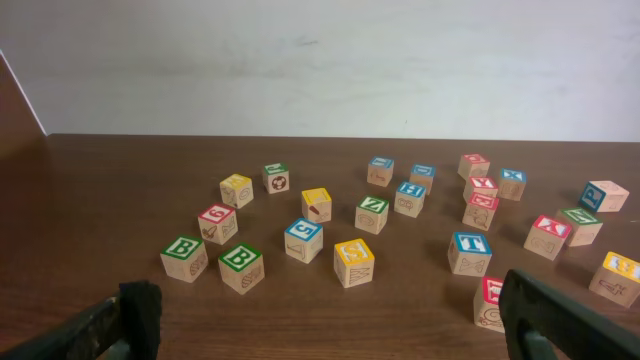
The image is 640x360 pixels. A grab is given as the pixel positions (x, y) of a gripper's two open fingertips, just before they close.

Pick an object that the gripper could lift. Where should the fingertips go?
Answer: [[457, 210], [501, 224]]

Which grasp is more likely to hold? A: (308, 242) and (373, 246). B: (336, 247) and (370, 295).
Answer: B

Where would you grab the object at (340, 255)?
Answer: [[327, 276], [376, 262]]

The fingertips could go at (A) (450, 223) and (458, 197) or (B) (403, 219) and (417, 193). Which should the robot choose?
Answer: B

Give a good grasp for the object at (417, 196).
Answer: [[389, 199], [429, 211]]

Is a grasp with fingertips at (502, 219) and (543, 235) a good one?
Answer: No

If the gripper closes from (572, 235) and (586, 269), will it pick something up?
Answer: No

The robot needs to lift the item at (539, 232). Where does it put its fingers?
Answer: [[518, 232], [571, 256]]

